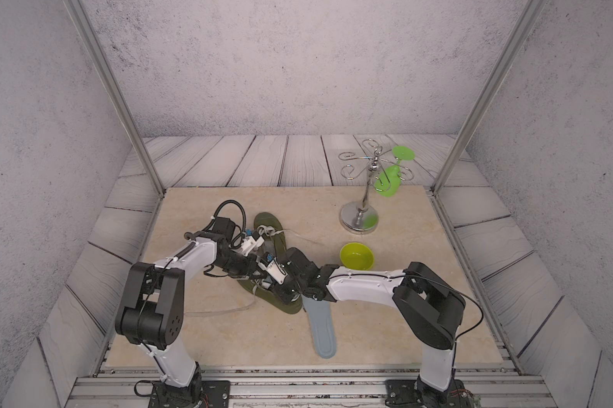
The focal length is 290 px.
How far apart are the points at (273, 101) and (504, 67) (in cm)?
70.0
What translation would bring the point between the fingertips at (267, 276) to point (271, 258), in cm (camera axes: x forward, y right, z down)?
-8.2, 1.4, -6.8
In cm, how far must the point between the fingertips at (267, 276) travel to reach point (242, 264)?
11.0
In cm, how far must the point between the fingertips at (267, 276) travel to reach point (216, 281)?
19.7
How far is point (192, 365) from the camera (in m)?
0.650
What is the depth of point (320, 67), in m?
0.898
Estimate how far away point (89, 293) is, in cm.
82.0
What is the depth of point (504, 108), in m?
0.891
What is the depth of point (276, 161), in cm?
116.4
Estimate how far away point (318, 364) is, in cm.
80.3
